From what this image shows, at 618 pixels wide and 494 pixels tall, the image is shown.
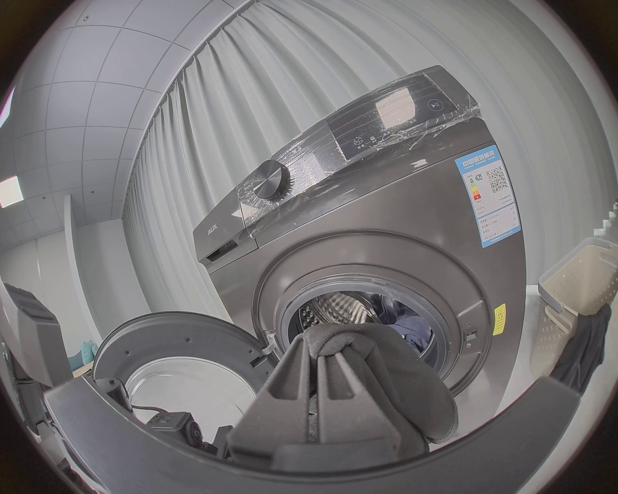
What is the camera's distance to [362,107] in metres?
0.165

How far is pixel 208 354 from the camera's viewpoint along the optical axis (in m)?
0.256

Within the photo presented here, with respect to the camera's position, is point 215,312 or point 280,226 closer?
point 280,226

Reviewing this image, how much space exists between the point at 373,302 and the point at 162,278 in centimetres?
248.4

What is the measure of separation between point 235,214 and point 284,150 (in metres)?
0.140

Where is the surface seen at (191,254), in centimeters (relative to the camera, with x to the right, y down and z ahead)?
(-98.7, 6.8, 122.1)

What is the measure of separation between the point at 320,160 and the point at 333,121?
0.058 metres

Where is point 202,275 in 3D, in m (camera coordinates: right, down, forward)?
(-0.859, 0.232, 1.200)

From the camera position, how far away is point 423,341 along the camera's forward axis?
380mm

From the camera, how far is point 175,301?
1.643 meters

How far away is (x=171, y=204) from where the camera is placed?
126.8 centimetres

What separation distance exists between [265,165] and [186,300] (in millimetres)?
1856

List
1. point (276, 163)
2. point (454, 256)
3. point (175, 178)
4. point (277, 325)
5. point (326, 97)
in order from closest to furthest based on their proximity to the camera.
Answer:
point (454, 256)
point (276, 163)
point (277, 325)
point (326, 97)
point (175, 178)

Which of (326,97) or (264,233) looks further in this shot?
(326,97)

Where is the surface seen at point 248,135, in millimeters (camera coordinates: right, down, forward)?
(-346, -640, 816)

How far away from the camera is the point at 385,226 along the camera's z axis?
0.628ft

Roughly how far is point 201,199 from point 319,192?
1.182 m

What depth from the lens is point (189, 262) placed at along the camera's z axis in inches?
49.73

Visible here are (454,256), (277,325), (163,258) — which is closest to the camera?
(454,256)

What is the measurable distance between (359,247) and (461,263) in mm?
135

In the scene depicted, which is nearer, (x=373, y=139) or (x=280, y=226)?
(x=373, y=139)

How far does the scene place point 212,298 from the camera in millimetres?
1191

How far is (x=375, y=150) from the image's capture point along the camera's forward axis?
0.539 ft
